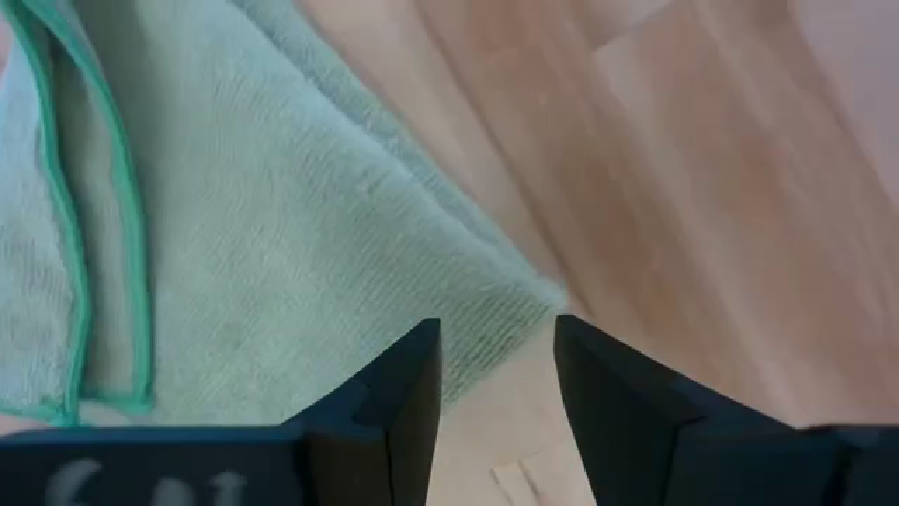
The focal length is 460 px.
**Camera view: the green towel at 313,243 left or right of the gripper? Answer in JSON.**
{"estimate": "left"}

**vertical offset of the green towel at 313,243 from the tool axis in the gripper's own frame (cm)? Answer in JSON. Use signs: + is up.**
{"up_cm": 0.9}

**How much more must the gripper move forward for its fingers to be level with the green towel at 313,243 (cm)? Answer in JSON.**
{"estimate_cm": 4.3}

